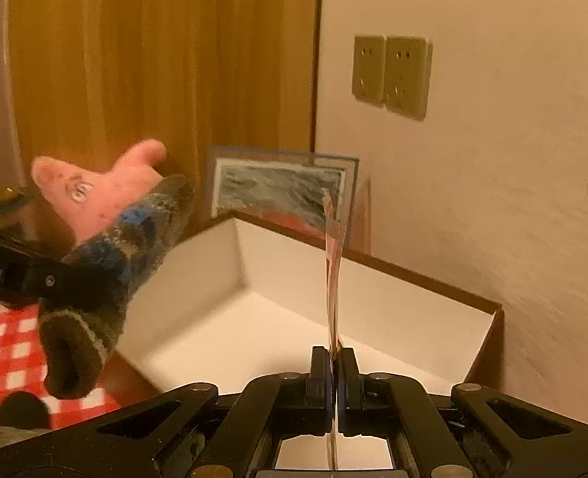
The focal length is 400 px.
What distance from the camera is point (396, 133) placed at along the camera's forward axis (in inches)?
18.23

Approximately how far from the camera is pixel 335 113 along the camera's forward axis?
612mm

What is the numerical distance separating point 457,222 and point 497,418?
1.117ft

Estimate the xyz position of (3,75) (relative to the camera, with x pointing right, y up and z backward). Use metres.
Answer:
(-1.032, 0.580, -1.084)

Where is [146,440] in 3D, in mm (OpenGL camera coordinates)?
(-27, -35, -63)

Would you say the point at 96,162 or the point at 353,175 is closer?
the point at 353,175

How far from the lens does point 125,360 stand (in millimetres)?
269

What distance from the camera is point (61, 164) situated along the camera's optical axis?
1.785ft

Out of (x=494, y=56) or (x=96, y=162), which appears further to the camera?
(x=96, y=162)

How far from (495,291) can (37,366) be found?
514 mm

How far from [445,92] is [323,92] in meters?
0.309

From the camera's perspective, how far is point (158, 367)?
42.4 centimetres

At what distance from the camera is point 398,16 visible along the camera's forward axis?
41.1cm

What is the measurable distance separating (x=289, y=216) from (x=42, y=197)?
0.381m

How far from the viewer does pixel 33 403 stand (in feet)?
1.154

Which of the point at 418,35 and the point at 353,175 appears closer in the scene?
the point at 418,35

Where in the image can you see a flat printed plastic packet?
(334, 263)

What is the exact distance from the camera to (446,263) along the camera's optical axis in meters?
0.407

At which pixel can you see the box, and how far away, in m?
(387, 296), 0.404 m
